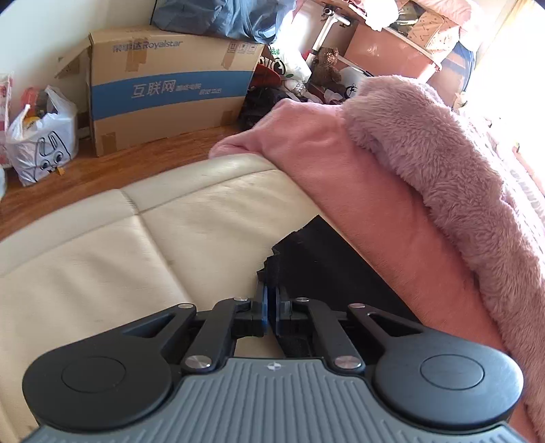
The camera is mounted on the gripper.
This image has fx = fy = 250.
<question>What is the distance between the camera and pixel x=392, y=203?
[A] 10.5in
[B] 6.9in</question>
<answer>[A] 10.5in</answer>
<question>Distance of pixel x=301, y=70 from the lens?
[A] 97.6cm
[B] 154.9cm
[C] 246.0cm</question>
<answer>[A] 97.6cm</answer>
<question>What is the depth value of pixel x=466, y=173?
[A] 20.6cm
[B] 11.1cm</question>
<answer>[A] 20.6cm</answer>
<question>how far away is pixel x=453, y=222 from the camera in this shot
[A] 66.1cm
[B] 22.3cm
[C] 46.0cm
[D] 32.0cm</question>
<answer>[B] 22.3cm</answer>
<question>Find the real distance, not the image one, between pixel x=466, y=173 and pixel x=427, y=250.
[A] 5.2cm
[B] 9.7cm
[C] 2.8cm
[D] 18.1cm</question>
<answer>[B] 9.7cm</answer>
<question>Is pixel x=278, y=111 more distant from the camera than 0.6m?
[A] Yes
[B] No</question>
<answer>[B] No</answer>
